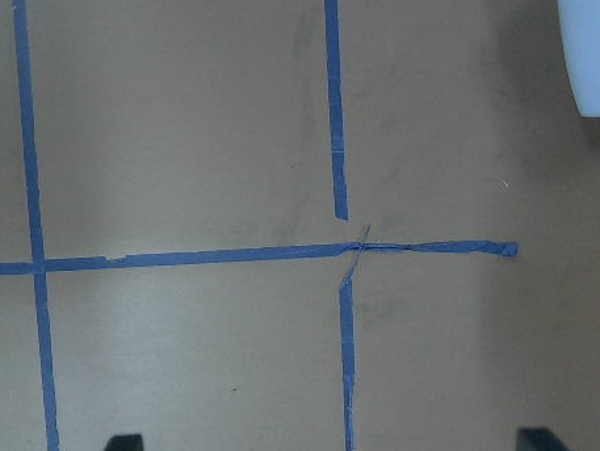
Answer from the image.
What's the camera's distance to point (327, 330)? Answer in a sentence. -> Relative to the camera, point (327, 330) sits at a depth of 0.485 m.
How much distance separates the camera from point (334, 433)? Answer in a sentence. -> Point (334, 433) sits 0.490 m from the camera.
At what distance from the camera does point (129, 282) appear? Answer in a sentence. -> Point (129, 282) appears at a camera distance of 0.482 m.
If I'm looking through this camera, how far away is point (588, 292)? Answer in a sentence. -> Point (588, 292) lies at roughly 0.484 m from the camera.
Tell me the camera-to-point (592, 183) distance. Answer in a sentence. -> Point (592, 183) sits 0.479 m from the camera.
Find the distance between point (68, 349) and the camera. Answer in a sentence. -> Point (68, 349) lies at roughly 0.485 m from the camera.
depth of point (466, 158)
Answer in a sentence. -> Point (466, 158) sits 0.477 m from the camera.
